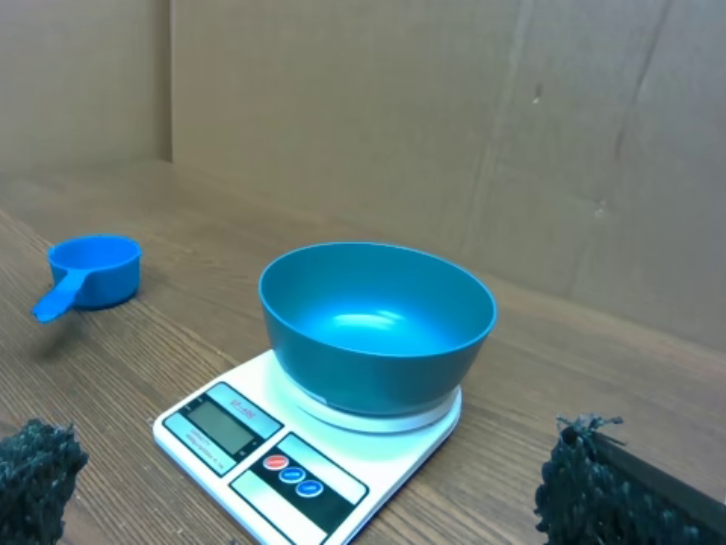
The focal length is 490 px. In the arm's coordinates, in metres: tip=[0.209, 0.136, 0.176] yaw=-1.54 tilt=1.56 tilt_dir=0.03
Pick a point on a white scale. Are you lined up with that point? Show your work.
White scale: at (301, 467)
Where the gripper would land if lowered straight down: below the picture
Offset right in the picture ≈ 0.005 m
Offset up in the picture ≈ 0.152 m
Picture right, in the arm's axes = (cos(yaw), sin(yaw)) = (cos(-1.54), sin(-1.54)) = (0.031, -1.000)
Picture up, in the arm's axes = (-sin(yaw), cos(yaw)) = (1.000, 0.031)
Move = offset right × picture right + offset up × picture up = 0.005 × (0.031, -1.000) + 0.152 × (1.000, 0.031) = (0.152, 0.000) m
Target = tip + move = (0.209, 0.136) + (0.152, 0.000) = (0.361, 0.136) m
Distance to move = √(0.152² + 0.000²) = 0.152 m
Lined up (within 0.02 m)? 0.152 ≥ 0.02, so no
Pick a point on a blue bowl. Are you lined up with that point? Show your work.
Blue bowl: at (378, 312)
Where the gripper would land if lowered straight down: below the picture
Offset right in the picture ≈ 0.063 m
Offset up in the picture ≈ 0.297 m
Picture right, in the arm's axes = (cos(yaw), sin(yaw)) = (cos(-1.54), sin(-1.54)) = (0.031, -1.000)
Picture up, in the arm's axes = (-sin(yaw), cos(yaw)) = (1.000, 0.031)
Move = offset right × picture right + offset up × picture up = 0.063 × (0.031, -1.000) + 0.297 × (1.000, 0.031) = (0.299, -0.054) m
Target = tip + move = (0.209, 0.136) + (0.299, -0.054) = (0.508, 0.082) m
Distance to move = √(0.299² + (-0.054)²) = 0.304 m
Lined up (within 0.02 m)? 0.304 ≥ 0.02, so no
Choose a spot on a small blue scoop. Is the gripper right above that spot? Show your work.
Small blue scoop: at (100, 273)
Where the gripper would land if lowered straight down: below the picture
Offset right in the picture ≈ -0.197 m
Offset up in the picture ≈ 0.349 m
Picture right, in the arm's axes = (cos(yaw), sin(yaw)) = (cos(-1.54), sin(-1.54)) = (0.031, -1.000)
Picture up, in the arm's axes = (-sin(yaw), cos(yaw)) = (1.000, 0.031)
Move = offset right × picture right + offset up × picture up = -0.197 × (0.031, -1.000) + 0.349 × (1.000, 0.031) = (0.343, 0.208) m
Target = tip + move = (0.209, 0.136) + (0.343, 0.208) = (0.552, 0.344) m
Distance to move = √(0.343² + 0.208²) = 0.401 m
Lined up (within 0.02 m)? 0.401 ≥ 0.02, so no
